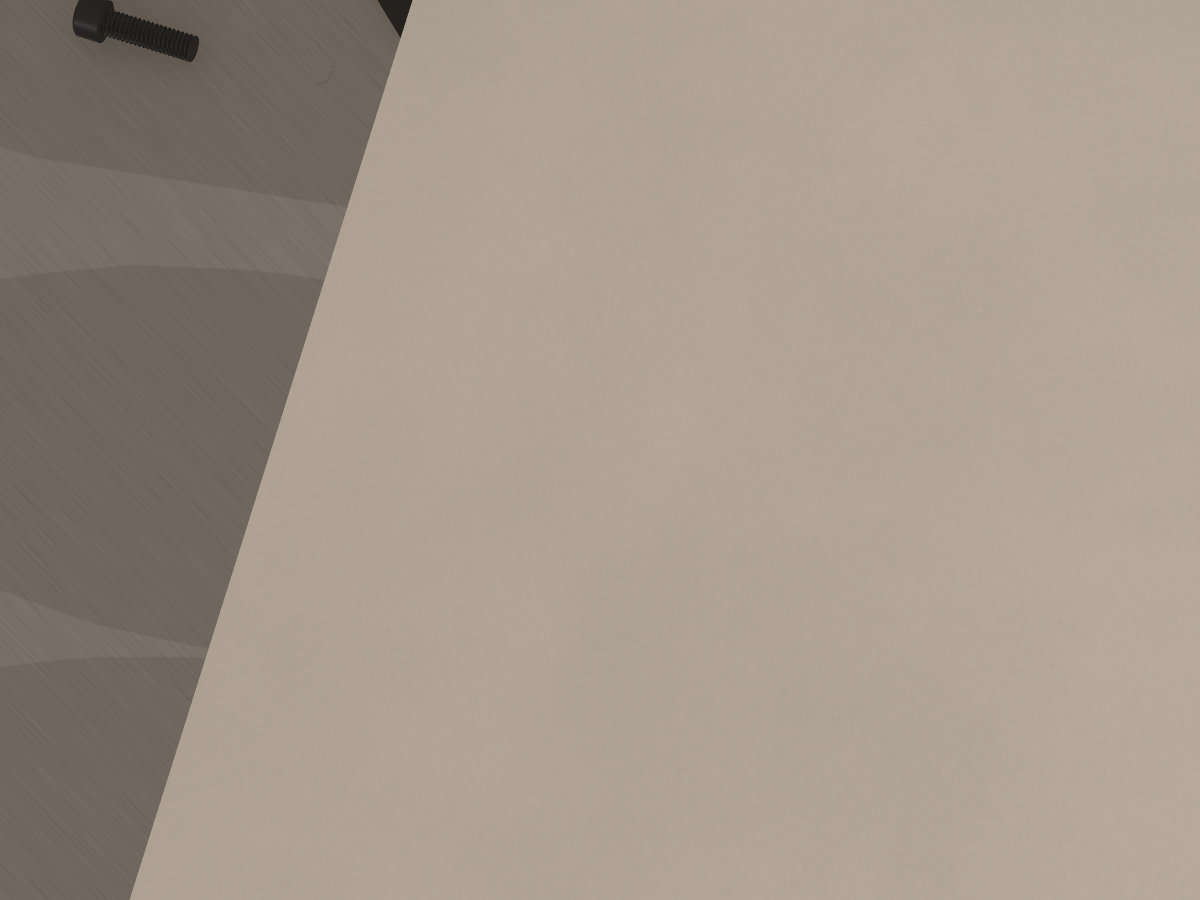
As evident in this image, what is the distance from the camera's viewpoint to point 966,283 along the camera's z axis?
252 mm

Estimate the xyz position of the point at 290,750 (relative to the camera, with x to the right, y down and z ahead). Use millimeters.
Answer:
(-39, 38, 248)

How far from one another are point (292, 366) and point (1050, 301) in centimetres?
20.9

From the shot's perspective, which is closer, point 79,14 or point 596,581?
point 596,581

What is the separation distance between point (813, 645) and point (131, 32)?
24.0 cm

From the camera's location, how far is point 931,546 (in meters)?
0.25

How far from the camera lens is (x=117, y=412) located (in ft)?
1.38

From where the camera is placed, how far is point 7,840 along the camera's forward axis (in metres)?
0.41

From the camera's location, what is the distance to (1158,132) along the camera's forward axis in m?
0.25

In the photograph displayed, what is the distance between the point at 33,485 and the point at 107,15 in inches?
3.97

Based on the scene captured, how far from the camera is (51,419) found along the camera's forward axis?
0.42 meters

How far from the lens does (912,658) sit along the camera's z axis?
0.25 m

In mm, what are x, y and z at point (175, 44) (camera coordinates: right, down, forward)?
(-90, -86, 419)

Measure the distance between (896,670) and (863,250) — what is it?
5.3 centimetres

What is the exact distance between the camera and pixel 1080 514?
9.83 inches

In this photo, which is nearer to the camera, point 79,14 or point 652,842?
point 652,842

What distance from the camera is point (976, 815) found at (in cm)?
24.7

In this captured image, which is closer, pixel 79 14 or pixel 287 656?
pixel 287 656

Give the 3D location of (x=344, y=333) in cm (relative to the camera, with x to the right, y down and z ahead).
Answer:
(-3.2, -1.5, 25.1)

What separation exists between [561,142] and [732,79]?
23 millimetres

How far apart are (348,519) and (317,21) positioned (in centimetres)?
20.5
